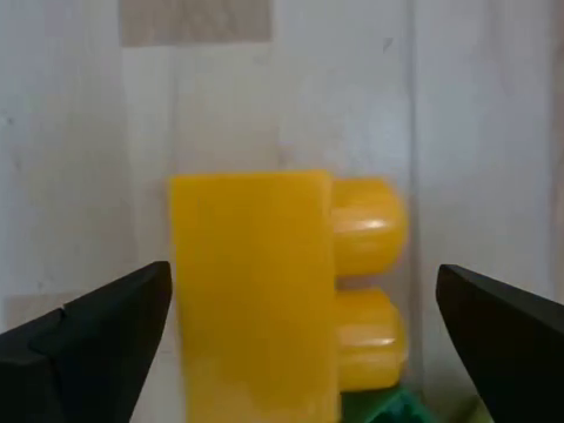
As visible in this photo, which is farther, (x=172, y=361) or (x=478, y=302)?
(x=172, y=361)

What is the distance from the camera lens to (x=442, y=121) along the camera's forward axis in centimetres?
12.2

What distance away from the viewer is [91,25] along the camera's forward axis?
113 mm

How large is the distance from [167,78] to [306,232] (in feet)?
0.214

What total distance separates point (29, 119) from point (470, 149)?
0.138 metres

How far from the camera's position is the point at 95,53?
11.4 cm

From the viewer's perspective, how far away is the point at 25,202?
4.53 inches

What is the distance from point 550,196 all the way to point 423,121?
4.9cm

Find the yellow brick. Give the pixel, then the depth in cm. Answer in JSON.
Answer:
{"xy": [270, 293], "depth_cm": 9.4}

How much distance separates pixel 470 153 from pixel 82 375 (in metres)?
0.121

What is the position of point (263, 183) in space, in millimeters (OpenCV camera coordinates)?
(-5, -7, 93)

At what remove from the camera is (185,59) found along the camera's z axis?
4.56 inches

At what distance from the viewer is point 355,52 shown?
11.9cm

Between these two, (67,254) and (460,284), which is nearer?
(460,284)

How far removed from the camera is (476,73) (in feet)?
0.401

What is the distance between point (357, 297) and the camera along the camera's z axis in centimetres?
11.6

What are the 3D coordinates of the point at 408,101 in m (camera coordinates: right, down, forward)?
(0.040, -0.035, 0.121)
